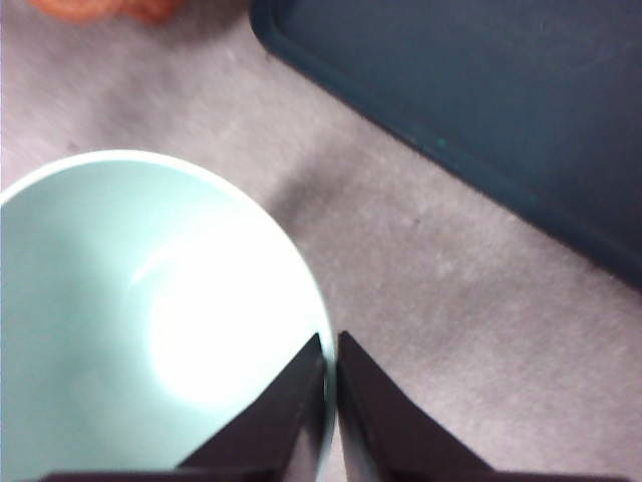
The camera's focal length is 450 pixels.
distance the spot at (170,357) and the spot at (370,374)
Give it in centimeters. 10.0 cm.
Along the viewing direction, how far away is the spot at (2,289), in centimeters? 13.8 cm.
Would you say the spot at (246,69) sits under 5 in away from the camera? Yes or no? No.
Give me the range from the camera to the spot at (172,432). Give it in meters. 0.163 m.
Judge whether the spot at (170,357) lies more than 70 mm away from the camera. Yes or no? Yes.
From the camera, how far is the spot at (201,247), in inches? 6.4 in.
